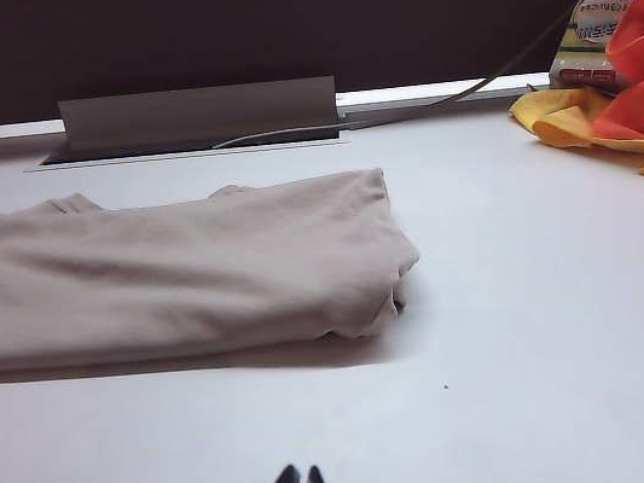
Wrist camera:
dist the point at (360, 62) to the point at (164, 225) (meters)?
0.397
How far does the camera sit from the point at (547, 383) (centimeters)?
29.1
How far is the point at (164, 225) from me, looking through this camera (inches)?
18.2
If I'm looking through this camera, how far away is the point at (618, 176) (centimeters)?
50.5
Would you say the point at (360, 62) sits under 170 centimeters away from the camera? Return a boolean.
True
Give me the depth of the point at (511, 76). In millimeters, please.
754
